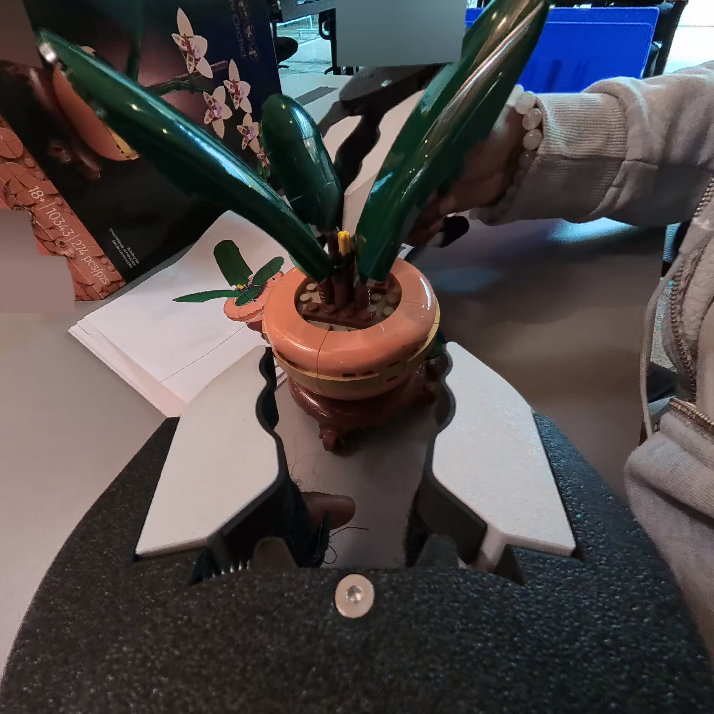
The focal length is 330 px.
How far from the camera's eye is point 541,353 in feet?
0.70

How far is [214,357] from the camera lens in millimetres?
228

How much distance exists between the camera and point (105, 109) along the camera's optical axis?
0.07 metres

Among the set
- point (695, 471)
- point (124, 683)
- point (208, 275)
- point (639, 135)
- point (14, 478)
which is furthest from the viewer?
point (208, 275)

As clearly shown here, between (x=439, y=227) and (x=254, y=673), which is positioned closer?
(x=254, y=673)

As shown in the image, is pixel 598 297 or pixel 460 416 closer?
pixel 460 416

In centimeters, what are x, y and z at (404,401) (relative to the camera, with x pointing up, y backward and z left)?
(-2.3, -16.5, -2.4)

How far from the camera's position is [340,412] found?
0.16 m

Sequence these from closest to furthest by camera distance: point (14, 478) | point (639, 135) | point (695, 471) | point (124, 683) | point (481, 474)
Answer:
1. point (124, 683)
2. point (481, 474)
3. point (695, 471)
4. point (14, 478)
5. point (639, 135)

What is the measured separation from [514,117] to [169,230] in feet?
0.94

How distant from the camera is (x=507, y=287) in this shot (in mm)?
256

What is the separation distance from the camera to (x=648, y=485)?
13.6 centimetres

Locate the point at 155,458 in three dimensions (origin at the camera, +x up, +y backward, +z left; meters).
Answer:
(-0.024, -0.077, 0.048)

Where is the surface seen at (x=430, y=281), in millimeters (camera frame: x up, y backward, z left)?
(60, -267, -59)

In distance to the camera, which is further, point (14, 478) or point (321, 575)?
point (14, 478)

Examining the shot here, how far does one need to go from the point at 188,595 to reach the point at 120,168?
31.5cm

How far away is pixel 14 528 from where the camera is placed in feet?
0.53

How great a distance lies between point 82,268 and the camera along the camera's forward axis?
25.8 cm

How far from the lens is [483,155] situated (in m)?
0.20

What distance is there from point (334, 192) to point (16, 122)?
0.22m

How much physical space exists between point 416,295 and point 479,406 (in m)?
0.07

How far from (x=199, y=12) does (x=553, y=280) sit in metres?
0.34

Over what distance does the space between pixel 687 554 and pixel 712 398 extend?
62 millimetres
